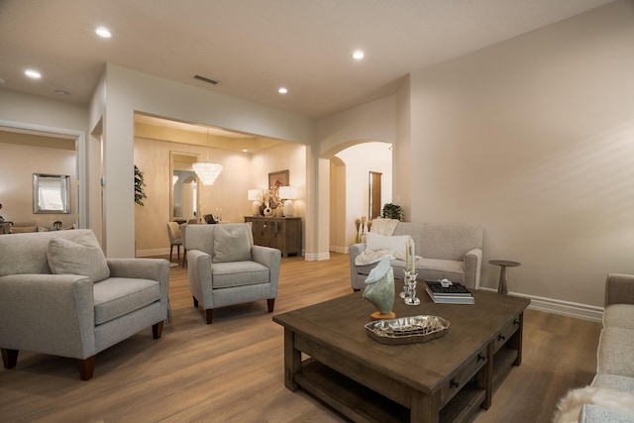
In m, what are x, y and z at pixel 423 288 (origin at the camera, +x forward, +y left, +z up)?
(2.37, -0.85, -0.61)

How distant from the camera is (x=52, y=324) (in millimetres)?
1841

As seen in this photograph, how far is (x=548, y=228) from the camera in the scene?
311cm

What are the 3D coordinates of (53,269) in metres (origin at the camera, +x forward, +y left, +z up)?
(2.12, 1.88, -0.42)

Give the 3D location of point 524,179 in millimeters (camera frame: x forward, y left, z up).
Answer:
(3250, -2270, 347)

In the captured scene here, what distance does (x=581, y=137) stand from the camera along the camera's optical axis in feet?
9.55

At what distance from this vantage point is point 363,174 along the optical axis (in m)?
7.42

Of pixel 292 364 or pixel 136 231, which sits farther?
pixel 136 231

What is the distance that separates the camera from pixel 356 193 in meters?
7.26

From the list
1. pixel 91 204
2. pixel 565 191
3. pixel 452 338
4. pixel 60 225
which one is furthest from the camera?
pixel 60 225

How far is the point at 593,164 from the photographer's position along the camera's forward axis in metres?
2.86

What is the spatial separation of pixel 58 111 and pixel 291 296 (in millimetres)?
4931

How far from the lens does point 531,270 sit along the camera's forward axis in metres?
3.22

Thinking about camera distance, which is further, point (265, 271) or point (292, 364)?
point (265, 271)

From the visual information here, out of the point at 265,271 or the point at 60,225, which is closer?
the point at 265,271

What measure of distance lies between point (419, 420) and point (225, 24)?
3.48 metres

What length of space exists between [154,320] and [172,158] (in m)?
5.43

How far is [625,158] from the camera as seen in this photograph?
2.71 meters

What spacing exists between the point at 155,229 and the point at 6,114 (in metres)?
3.10

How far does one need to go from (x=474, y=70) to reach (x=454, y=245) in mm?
2114

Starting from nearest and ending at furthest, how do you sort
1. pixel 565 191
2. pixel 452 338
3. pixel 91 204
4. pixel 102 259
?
pixel 452 338 → pixel 102 259 → pixel 565 191 → pixel 91 204

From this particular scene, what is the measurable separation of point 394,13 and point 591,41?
6.31 feet

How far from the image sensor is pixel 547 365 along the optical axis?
2.03m
